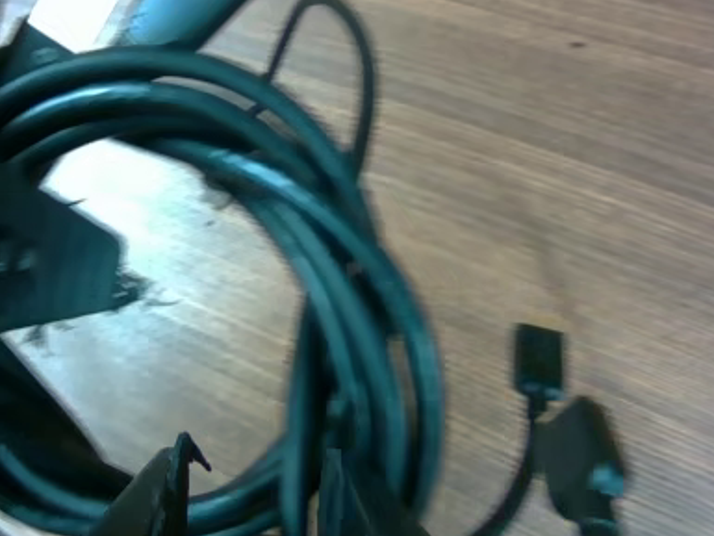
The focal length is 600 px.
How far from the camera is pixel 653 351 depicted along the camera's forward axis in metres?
0.299

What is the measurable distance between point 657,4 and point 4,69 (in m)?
0.331

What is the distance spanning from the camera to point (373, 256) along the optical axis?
0.348 ft

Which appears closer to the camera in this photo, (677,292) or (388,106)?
(677,292)

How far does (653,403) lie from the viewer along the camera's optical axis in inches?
11.59

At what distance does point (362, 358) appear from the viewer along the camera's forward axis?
0.350ft

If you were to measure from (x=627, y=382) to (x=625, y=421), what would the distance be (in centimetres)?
1.7

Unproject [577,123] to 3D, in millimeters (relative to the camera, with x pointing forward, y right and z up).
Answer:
(322, 109, 73)

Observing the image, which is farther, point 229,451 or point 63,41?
point 229,451

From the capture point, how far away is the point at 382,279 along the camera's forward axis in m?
0.107

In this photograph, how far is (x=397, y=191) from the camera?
31.9 centimetres

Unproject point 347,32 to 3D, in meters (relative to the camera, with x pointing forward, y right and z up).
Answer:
(0.339, -0.006, 0.133)

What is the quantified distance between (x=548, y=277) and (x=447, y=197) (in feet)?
0.202

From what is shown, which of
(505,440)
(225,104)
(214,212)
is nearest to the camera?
(225,104)

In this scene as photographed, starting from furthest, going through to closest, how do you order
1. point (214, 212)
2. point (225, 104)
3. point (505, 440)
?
point (214, 212) → point (505, 440) → point (225, 104)

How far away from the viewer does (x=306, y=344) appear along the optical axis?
0.110m

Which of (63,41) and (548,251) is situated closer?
(63,41)

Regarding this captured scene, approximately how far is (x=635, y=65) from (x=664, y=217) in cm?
8.0

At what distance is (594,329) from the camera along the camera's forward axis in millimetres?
302

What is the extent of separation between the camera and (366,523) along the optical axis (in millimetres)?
72

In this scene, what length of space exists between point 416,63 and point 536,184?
91 millimetres

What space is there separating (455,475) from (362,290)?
0.209m

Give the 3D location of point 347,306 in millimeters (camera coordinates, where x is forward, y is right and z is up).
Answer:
(106, -2, -7)
